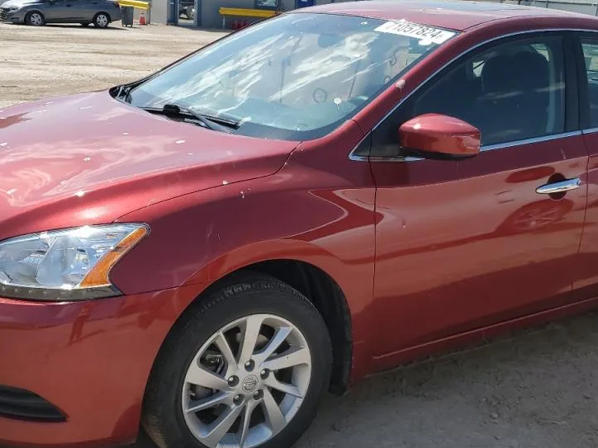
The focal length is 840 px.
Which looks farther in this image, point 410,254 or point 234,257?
point 410,254

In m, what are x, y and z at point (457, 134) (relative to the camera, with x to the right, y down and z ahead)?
(0.61, -0.34, 3.21)

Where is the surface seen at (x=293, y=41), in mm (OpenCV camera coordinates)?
(-25, -892, 4119)

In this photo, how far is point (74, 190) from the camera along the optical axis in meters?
2.88

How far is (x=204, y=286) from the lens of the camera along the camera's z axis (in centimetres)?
285

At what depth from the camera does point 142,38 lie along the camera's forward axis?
94.2ft

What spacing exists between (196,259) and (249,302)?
0.27 meters

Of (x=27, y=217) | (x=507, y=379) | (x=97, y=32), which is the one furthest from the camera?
(x=97, y=32)

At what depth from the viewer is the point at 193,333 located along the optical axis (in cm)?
286

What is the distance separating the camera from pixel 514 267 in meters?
3.81

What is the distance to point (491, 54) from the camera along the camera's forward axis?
3818 mm

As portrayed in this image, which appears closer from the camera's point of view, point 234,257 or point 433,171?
point 234,257

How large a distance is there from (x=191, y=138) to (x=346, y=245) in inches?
29.3

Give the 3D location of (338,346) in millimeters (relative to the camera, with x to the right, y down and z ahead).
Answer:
(159, 496, 3386)

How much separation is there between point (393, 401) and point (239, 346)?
1.07 meters

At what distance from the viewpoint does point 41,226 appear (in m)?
2.75

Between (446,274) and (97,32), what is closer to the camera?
(446,274)

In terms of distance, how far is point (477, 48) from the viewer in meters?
3.75

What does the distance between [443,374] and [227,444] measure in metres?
1.41

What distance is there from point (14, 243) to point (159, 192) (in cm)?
49

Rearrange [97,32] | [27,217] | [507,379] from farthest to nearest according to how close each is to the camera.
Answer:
[97,32]
[507,379]
[27,217]

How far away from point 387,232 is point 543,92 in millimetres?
1240

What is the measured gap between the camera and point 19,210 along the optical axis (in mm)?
2797
